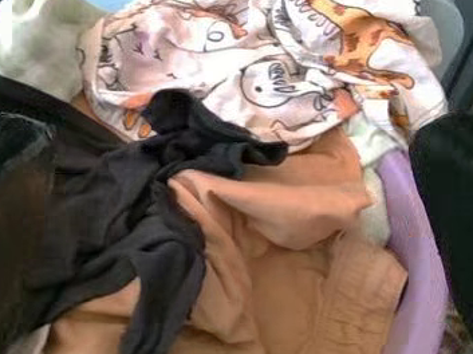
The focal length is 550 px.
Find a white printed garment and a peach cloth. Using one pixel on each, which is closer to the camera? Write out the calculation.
White printed garment: at (272, 54), depth: about 42.0 cm
Peach cloth: at (282, 339), depth: about 30.1 cm
Compare the depths: 30.1 < 42.0
Closer to the camera: peach cloth
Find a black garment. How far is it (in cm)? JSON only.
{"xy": [115, 229], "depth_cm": 30.7}
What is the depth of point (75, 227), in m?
0.308
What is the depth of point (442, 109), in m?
0.373
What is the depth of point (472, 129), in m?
0.091
